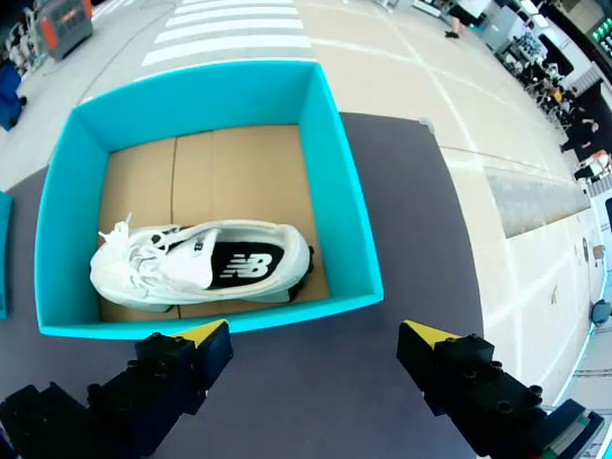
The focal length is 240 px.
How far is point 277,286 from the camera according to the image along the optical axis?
0.708ft

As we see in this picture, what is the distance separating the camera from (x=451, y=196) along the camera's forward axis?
16.57 inches

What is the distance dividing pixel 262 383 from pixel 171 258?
204mm

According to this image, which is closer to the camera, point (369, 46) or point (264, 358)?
point (264, 358)

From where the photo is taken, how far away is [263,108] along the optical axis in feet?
1.07

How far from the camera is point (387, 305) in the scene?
0.33m

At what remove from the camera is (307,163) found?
35.1 cm

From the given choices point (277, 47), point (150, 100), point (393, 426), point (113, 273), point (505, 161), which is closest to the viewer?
point (113, 273)

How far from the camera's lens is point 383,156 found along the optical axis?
0.41 m

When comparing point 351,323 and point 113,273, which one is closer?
point 113,273

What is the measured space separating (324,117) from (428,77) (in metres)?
2.45

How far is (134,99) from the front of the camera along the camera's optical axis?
0.738 feet

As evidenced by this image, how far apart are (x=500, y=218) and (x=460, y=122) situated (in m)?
0.97

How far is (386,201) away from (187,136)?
0.35 meters

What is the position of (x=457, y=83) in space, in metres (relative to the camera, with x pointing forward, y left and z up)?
(1.959, -1.733, 1.735)

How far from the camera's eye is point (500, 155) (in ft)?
5.78

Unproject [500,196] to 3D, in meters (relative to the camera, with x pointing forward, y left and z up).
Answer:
(1.589, -1.733, 0.321)

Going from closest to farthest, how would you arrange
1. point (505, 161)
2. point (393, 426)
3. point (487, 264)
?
point (393, 426), point (487, 264), point (505, 161)

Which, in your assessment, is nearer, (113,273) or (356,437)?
(113,273)

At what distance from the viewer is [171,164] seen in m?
0.32

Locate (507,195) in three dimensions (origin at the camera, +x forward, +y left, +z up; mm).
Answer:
(1636, -1915, 354)

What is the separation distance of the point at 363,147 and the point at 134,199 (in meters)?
0.40

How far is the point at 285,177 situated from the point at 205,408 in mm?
365
